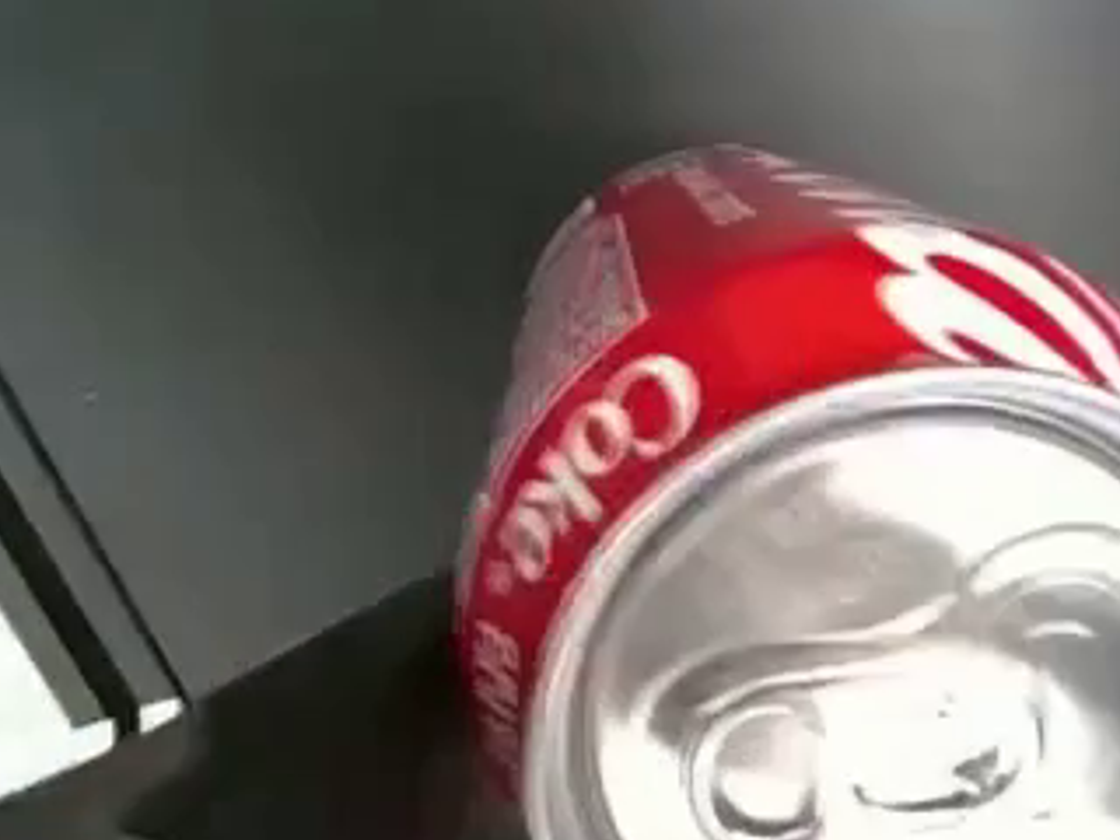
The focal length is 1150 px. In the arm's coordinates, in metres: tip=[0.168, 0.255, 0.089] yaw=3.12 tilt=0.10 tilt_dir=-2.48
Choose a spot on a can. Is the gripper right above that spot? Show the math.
Can: at (880, 614)
Going straight down, the gripper lands at: (843, 621)
Gap right in the picture ≈ -0.004 m
Gap up in the picture ≈ 0.017 m
Picture right, in the arm's axes = (cos(yaw), sin(yaw)) = (cos(3.12), sin(3.12)) = (-1.000, 0.022)
Picture up, in the arm's axes = (-sin(yaw), cos(yaw)) = (-0.022, -1.000)
Move = gap right × picture right + gap up × picture up = -0.004 × (-1.000, 0.022) + 0.017 × (-0.022, -1.000) = (0.004, -0.017) m
Target = tip + move = (0.168, 0.255) + (0.004, -0.017) = (0.172, 0.238) m
Distance to move = √(0.004² + (-0.017)²) = 0.017 m
Lined up (within 0.02 m)? 0.017 < 0.02, so yes
